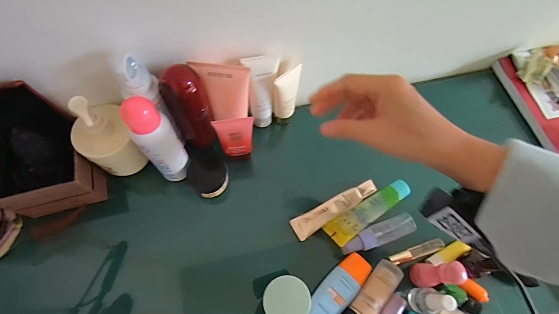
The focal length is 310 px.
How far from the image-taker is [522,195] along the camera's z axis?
0.743 ft

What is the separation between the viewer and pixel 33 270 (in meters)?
0.759

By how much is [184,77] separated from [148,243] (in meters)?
0.818

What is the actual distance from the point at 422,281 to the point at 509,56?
0.457 metres

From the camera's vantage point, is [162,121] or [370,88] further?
[162,121]

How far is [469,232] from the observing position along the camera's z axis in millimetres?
266

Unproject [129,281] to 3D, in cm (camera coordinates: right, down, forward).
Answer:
(-48.4, 40.0, 98.4)

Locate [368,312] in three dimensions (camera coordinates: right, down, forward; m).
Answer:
(0.113, 0.198, 0.387)

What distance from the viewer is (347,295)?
1.308 ft

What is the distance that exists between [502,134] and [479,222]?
1.529ft

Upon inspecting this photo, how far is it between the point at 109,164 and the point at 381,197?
392mm

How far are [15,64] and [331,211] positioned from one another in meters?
0.429

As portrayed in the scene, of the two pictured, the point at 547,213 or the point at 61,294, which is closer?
the point at 547,213

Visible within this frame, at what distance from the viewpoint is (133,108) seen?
31.9 cm

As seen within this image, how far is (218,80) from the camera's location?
383mm

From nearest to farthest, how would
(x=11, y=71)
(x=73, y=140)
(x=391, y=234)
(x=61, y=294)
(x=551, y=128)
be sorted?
(x=11, y=71) → (x=73, y=140) → (x=391, y=234) → (x=551, y=128) → (x=61, y=294)

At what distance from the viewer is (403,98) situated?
0.831 ft

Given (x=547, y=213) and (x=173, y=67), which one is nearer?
(x=547, y=213)

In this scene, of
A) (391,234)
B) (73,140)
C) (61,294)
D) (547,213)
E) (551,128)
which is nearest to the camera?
(547,213)

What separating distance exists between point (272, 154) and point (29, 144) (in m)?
0.395

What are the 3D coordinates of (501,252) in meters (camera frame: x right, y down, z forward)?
(0.180, 0.078, 0.248)

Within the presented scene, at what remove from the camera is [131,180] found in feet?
1.630

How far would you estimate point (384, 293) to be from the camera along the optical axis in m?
0.395
